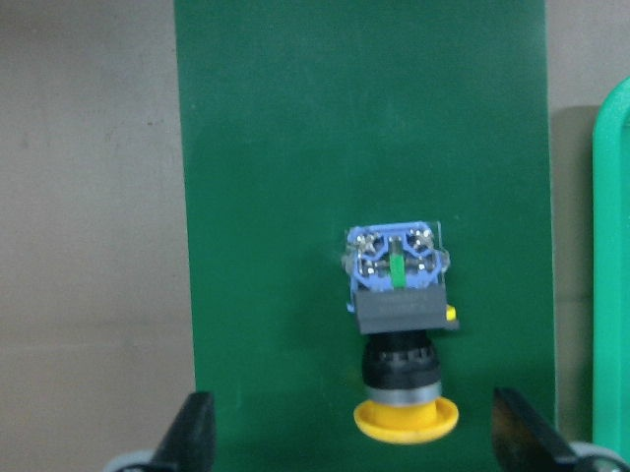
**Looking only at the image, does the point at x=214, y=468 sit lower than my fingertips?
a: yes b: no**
a

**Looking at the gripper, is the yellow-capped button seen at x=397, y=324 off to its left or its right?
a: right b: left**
a

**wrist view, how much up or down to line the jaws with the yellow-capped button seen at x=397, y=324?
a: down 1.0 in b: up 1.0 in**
b

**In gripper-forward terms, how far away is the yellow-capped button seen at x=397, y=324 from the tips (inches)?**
0.3 in

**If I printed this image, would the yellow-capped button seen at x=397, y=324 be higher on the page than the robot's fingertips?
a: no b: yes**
b

